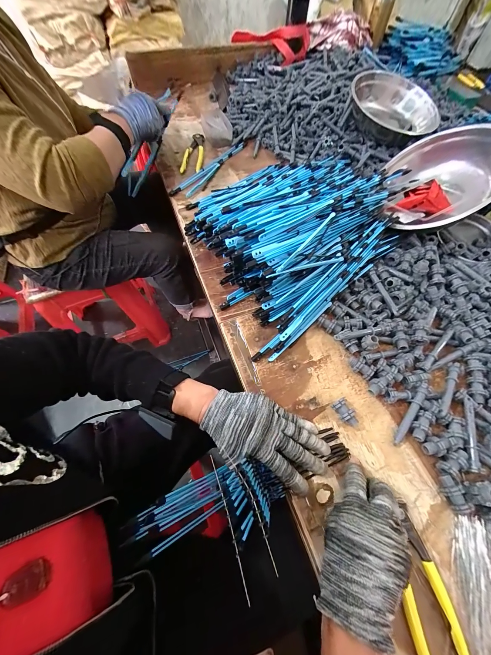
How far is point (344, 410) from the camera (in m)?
0.330
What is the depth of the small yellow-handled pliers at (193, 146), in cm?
63.0
